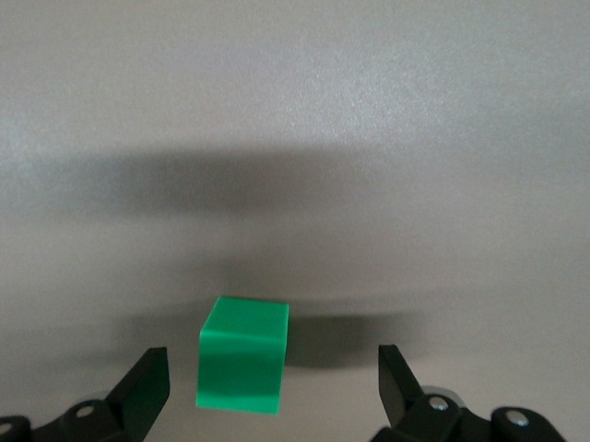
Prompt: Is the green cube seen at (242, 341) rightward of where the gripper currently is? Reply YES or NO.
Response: NO

